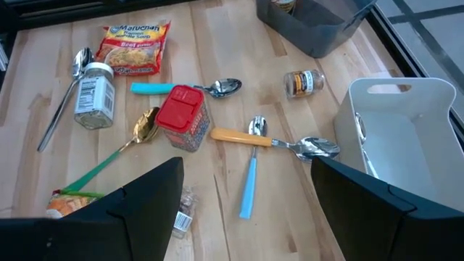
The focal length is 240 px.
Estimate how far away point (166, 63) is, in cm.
44.9
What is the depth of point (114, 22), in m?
0.508
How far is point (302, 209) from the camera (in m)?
0.324
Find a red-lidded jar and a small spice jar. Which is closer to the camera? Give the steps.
Red-lidded jar: pixel (183, 119), depth ≈ 30.1 cm
Small spice jar: pixel (303, 82), depth ≈ 37.0 cm
Compare the depths: 30.1 < 37.0
Closer: red-lidded jar
